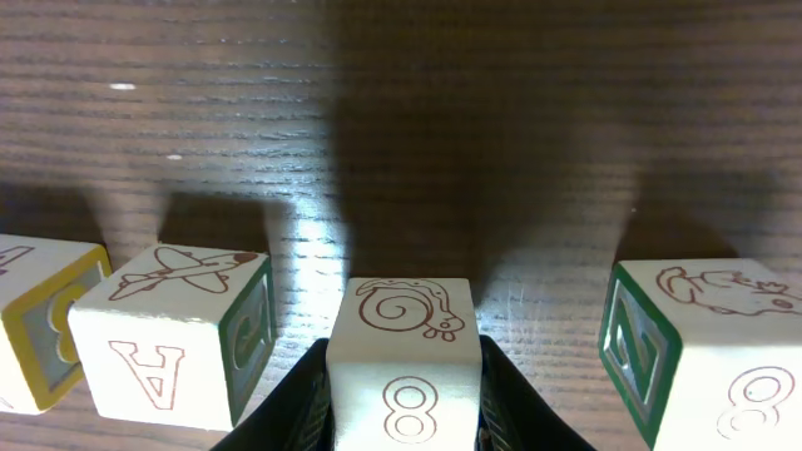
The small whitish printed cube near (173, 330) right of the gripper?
No

